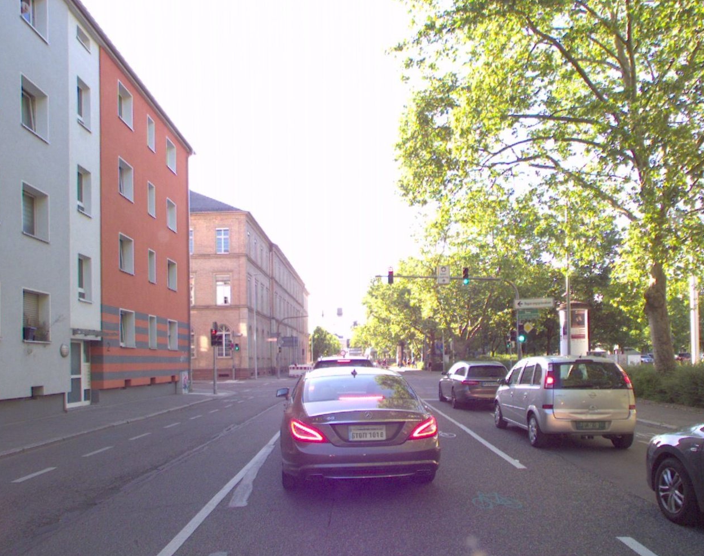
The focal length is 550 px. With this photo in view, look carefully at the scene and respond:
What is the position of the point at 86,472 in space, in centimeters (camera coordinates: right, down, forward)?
(-386, 278, 755)

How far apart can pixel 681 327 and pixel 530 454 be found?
56485 millimetres

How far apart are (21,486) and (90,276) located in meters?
12.2

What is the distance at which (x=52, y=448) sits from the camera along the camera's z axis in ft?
33.2

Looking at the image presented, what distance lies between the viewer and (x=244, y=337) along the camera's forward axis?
44.3 metres

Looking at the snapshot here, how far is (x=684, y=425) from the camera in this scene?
504 cm

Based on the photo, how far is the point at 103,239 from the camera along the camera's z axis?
18.8 meters

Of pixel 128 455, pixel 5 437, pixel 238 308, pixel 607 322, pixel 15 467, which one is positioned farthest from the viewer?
pixel 607 322

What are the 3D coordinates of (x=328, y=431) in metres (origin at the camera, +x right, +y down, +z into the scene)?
(-0.27, 1.61, 5.58)

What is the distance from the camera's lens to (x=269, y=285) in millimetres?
56572

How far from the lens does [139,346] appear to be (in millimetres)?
21133

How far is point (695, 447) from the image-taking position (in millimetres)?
4678

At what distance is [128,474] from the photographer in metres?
7.47

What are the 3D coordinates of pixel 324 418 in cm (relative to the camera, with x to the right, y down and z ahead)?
(-31, 147, 560)

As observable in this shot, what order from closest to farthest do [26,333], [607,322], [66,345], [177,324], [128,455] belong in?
[128,455]
[26,333]
[66,345]
[177,324]
[607,322]

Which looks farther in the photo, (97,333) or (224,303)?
(224,303)

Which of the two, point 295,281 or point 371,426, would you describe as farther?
point 295,281

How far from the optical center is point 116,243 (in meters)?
19.8

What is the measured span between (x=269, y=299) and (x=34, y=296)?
41823 mm

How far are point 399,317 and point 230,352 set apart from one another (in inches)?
1251

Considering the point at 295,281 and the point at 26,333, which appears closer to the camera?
the point at 26,333

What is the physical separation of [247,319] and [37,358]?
30312 mm

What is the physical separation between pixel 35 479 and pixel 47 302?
29.7 ft
